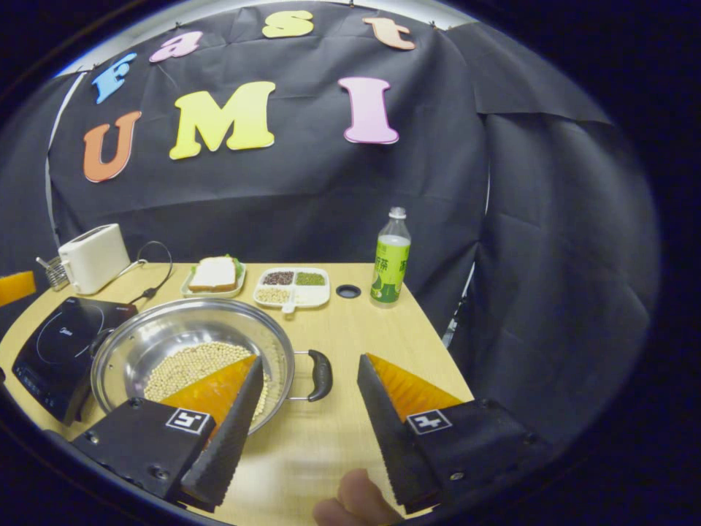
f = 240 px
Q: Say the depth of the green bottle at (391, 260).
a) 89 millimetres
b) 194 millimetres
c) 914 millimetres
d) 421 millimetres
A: d)
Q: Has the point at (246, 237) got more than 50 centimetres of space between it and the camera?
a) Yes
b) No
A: a)
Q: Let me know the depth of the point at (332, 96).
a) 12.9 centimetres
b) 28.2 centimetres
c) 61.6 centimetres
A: c)
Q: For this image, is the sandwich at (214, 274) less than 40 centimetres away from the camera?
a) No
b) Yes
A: a)
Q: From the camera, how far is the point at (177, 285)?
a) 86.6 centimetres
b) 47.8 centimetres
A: b)
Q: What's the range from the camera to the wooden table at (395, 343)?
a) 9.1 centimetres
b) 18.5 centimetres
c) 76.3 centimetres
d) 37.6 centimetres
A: d)
